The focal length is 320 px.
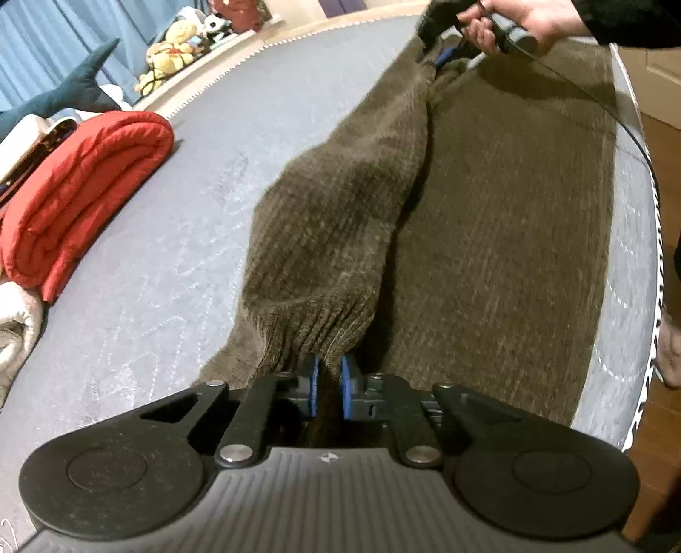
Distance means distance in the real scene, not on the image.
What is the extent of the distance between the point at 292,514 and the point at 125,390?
346 millimetres

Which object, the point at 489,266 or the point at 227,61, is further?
the point at 227,61

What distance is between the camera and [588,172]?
208mm

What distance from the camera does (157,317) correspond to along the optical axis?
338mm

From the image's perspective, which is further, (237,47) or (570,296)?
(237,47)

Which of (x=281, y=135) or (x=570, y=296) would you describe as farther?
(x=281, y=135)

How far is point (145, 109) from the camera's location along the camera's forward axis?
1.013 meters

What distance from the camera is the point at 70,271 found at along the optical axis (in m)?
0.612

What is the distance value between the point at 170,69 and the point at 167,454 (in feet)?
5.641

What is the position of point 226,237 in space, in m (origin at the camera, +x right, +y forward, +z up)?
(-0.128, 0.369, 0.058)

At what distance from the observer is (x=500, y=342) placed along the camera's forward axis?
179mm

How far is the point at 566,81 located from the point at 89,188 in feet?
3.244

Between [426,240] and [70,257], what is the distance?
0.823m

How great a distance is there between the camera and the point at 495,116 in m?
0.295

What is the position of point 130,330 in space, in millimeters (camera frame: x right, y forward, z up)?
(-261, 350, -60)

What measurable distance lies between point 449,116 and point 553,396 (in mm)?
318

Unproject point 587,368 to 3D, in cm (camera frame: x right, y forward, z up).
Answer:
(15.9, 14.4, -5.2)

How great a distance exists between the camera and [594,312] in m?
0.157

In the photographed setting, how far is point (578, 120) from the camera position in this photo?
0.247m

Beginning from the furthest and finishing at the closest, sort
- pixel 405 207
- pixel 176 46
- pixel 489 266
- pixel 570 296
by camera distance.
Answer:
pixel 176 46 > pixel 405 207 > pixel 489 266 > pixel 570 296

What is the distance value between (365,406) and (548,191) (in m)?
0.247

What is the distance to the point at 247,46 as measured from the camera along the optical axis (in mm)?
1204

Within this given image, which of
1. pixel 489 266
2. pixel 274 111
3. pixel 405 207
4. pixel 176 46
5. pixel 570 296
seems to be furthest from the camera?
pixel 176 46
